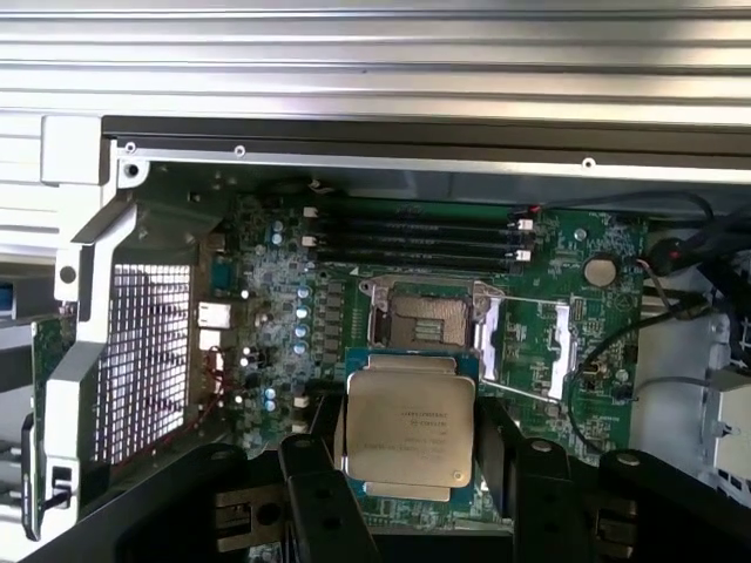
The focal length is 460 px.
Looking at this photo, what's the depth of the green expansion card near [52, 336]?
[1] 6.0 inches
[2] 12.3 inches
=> [2] 12.3 inches
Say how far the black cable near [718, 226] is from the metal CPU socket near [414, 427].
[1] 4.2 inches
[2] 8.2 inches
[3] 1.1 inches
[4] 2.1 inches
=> [2] 8.2 inches
